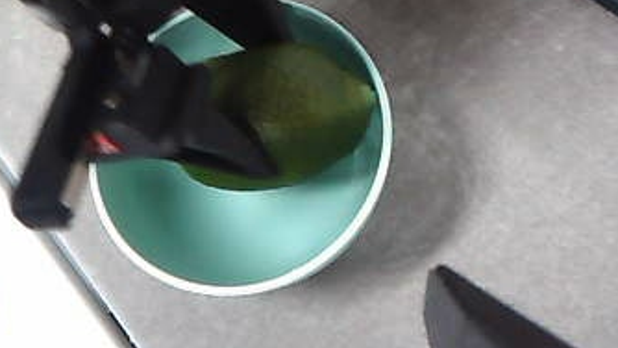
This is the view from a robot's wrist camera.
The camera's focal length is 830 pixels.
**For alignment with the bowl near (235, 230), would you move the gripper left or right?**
right

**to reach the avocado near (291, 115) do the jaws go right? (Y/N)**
Y.

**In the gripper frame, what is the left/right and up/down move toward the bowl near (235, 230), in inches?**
Shift 0.5 inches right and 4.3 inches down.

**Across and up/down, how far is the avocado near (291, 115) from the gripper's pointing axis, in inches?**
Shift 1.2 inches right and 1.6 inches down.

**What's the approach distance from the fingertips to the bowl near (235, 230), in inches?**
8.1 inches or so.

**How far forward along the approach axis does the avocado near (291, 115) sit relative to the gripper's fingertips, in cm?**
About 16.4 centimeters, forward only.

